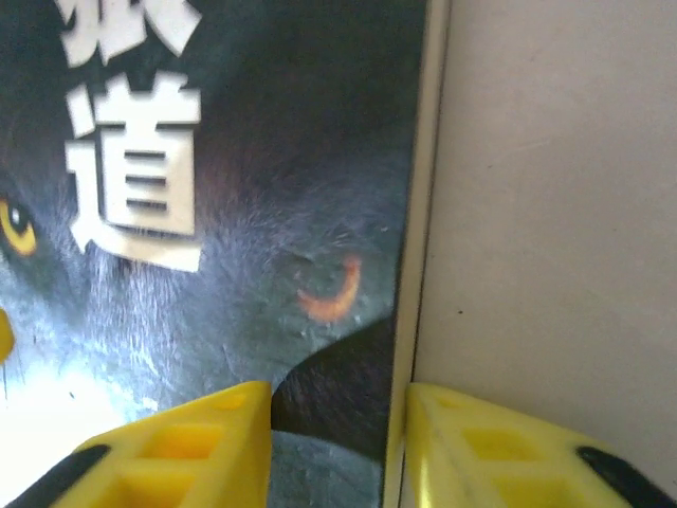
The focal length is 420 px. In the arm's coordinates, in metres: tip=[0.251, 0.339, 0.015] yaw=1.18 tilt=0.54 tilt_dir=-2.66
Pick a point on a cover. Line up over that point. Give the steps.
Cover: at (264, 159)
Going straight down, the gripper lands at: (342, 402)
Offset right in the picture ≈ -0.014 m
Offset up in the picture ≈ 0.054 m
Picture right, in the arm's axes = (cos(yaw), sin(yaw)) = (cos(1.18), sin(1.18)) = (0.381, 0.925)
Picture up, in the arm's axes = (-sin(yaw), cos(yaw)) = (-0.925, 0.381)
Move = offset right × picture right + offset up × picture up = -0.014 × (0.381, 0.925) + 0.054 × (-0.925, 0.381) = (-0.055, 0.008) m
Target = tip + move = (0.251, 0.339) + (-0.055, 0.008) = (0.196, 0.347) m
Distance to move = √((-0.055)² + 0.008²) = 0.056 m
Lined up before the move (within 0.02 m)? 0.056 ≥ 0.02, so no
